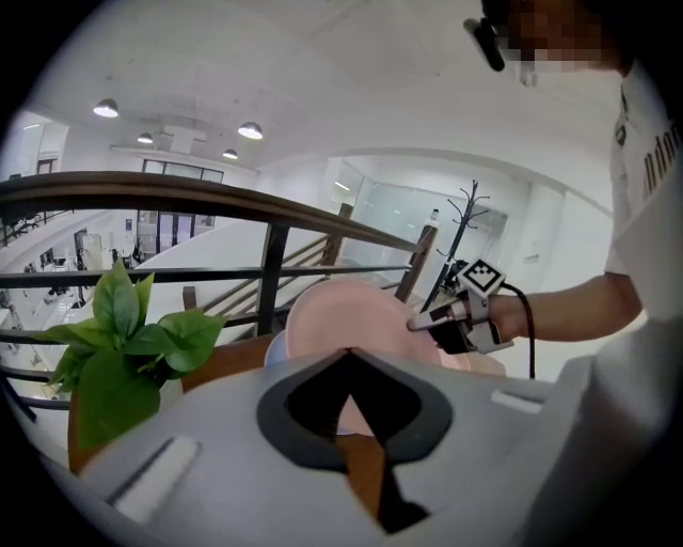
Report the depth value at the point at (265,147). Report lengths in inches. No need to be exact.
About 146 in from the camera.

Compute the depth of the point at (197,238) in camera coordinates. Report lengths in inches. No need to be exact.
Close to 51 in.

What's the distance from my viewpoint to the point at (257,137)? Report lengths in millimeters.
Depth: 2411 mm.

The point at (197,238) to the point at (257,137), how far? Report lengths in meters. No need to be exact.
Straight line: 2.63 m.

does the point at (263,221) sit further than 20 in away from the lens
No

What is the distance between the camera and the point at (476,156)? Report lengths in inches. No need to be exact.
Roughly 45 in.

